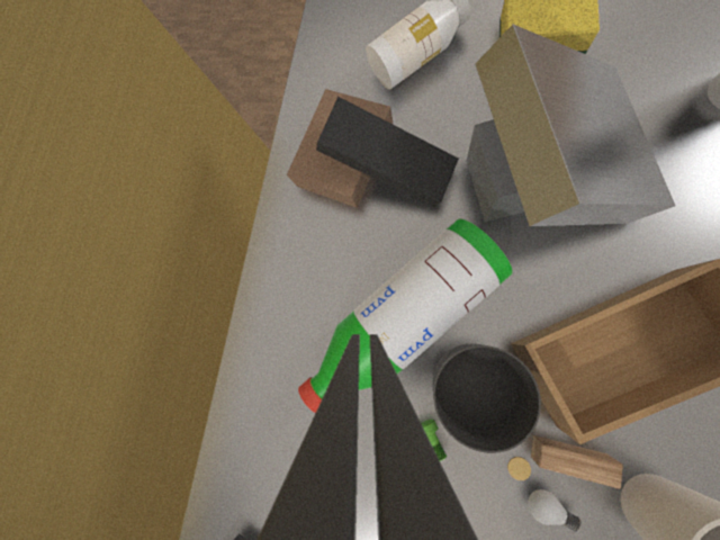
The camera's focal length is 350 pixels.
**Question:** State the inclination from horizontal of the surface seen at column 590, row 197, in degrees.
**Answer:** Approx. 39 deg.

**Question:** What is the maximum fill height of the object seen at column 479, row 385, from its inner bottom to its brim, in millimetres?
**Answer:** Approx. 63 millimetres.

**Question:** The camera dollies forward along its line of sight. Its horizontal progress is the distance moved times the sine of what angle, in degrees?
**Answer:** Approx. 15 deg.

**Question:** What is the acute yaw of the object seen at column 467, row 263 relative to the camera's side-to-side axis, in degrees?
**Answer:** Approx. 40 deg.

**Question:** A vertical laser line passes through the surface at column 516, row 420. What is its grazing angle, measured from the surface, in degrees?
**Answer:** Approx. 0 deg.

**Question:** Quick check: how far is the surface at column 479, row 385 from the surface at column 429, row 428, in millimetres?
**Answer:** Approx. 61 millimetres.

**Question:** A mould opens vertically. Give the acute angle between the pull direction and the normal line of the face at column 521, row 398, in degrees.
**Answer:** Approx. 88 deg.

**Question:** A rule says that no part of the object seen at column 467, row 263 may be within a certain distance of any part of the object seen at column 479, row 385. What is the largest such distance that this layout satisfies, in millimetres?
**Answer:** Approx. 15 millimetres.

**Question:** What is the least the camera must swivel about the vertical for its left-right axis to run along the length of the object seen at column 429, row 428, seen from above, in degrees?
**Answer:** Approx. 63 deg.

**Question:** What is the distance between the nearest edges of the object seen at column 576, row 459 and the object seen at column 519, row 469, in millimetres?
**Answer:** Approx. 5 millimetres.

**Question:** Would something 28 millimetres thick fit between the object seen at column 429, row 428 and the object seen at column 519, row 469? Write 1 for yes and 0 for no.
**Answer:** 1

